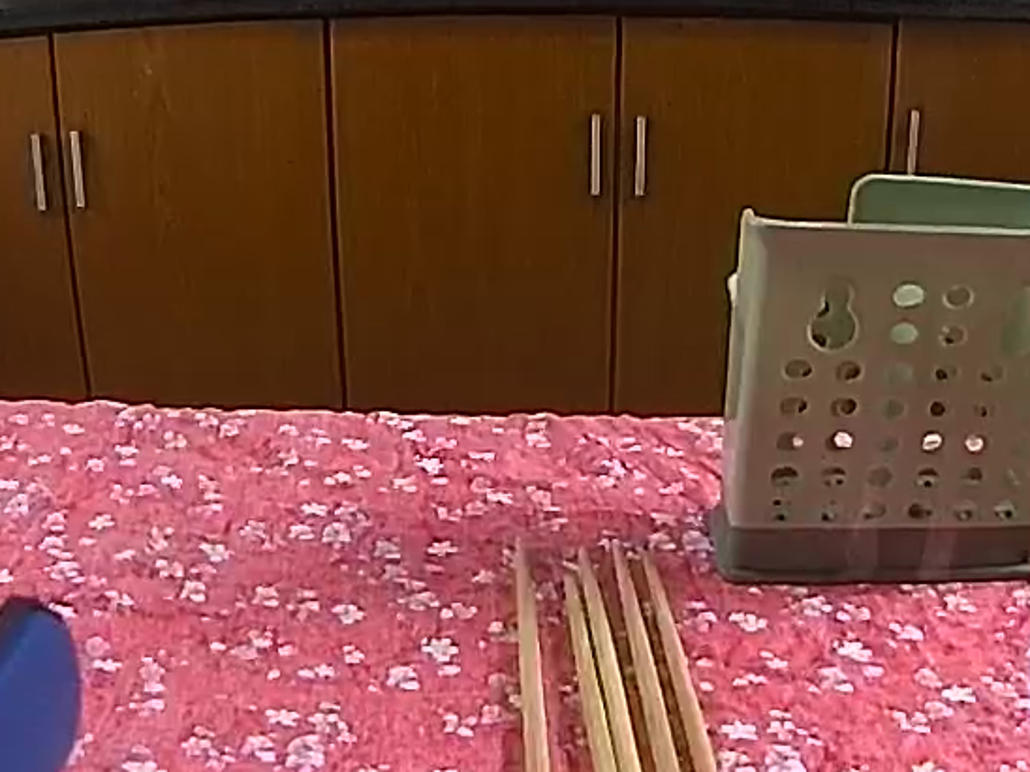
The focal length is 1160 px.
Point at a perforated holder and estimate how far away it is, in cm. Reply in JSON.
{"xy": [905, 365], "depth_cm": 38.0}
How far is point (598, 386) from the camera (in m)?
1.578
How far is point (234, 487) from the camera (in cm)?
46.6
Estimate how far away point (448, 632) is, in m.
0.380
